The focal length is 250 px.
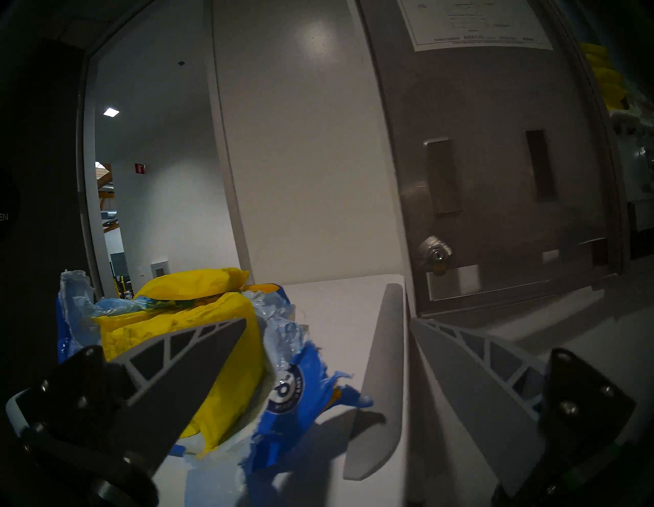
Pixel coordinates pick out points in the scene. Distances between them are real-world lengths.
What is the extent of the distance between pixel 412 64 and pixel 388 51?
3.4 cm

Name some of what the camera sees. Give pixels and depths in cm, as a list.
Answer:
- torn blue plastic bag (301, 389): 13.5 cm

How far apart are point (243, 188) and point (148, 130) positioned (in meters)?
2.802

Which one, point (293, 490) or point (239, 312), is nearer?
point (293, 490)

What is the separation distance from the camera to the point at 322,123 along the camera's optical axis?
640 mm

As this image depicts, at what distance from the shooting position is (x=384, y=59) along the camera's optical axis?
0.265 meters

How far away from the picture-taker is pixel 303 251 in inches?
27.64

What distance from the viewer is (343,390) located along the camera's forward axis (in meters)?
0.138

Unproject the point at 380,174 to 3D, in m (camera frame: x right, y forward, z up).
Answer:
(0.138, 0.623, 0.204)

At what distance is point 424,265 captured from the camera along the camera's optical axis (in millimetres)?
285

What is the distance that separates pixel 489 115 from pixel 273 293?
314 millimetres

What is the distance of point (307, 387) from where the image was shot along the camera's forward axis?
135 mm

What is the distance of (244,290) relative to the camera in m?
0.292

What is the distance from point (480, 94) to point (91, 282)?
1.514 metres

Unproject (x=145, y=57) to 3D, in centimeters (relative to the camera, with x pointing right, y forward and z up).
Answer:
(-143.0, 153.5, 156.2)

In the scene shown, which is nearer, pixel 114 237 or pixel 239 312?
pixel 239 312

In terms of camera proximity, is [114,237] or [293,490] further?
[114,237]

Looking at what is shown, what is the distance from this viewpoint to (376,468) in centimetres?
12.4
